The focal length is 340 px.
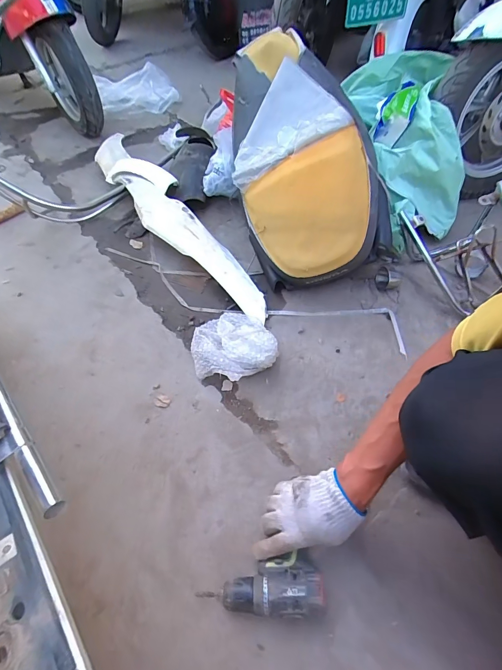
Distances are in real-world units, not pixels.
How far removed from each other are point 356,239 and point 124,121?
3.633 ft

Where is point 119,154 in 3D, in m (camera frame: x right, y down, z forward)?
(-0.391, -0.537, 1.014)

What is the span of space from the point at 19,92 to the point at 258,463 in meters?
1.86

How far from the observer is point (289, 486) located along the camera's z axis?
0.52m

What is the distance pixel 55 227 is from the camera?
0.98 m

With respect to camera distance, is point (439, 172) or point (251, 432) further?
point (439, 172)

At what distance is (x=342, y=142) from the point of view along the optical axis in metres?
0.74

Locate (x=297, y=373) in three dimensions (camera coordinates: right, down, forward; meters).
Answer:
(0.097, 0.080, 0.713)

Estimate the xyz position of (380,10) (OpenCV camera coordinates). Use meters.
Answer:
(0.366, -0.918, 0.966)

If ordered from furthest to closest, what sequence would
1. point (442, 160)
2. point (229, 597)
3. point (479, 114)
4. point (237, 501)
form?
point (479, 114) > point (442, 160) > point (237, 501) > point (229, 597)

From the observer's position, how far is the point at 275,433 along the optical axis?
0.64m

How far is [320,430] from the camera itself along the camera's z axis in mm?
638

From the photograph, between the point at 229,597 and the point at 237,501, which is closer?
the point at 229,597

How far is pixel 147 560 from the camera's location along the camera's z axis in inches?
20.56

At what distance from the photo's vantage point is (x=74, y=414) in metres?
0.67

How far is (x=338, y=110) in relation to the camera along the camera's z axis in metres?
0.75

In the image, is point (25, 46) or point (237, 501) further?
point (25, 46)

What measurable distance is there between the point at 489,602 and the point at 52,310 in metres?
0.99

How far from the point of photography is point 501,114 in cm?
85.2

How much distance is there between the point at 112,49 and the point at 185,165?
3.860ft

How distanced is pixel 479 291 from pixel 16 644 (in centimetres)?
93.9

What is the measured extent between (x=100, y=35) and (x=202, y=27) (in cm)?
59.9

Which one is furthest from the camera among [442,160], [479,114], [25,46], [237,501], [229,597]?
[25,46]
